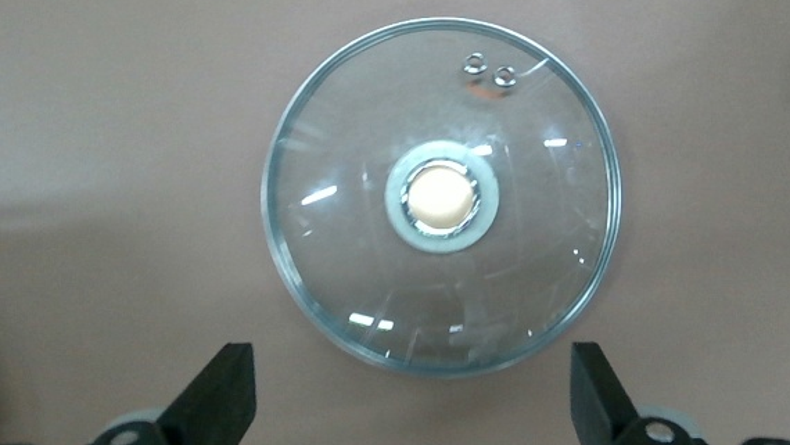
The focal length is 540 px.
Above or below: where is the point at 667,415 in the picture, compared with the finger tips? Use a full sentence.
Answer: In the picture, the point at 667,415 is below the finger tips.
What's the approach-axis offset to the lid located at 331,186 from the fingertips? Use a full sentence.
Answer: The remaining forward travel before the fingers are even with the lid located at 331,186 is 8.1 in.
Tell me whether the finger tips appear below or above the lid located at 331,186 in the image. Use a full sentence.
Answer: The finger tips appear below the lid located at 331,186 in the image.
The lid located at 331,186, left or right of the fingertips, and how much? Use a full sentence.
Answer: The left-right offset of the lid located at 331,186 with respect to the end effector is 2.7 in to the left.
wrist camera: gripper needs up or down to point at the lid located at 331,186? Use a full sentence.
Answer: In the gripper's camera frame, the direction toward the lid located at 331,186 is up.
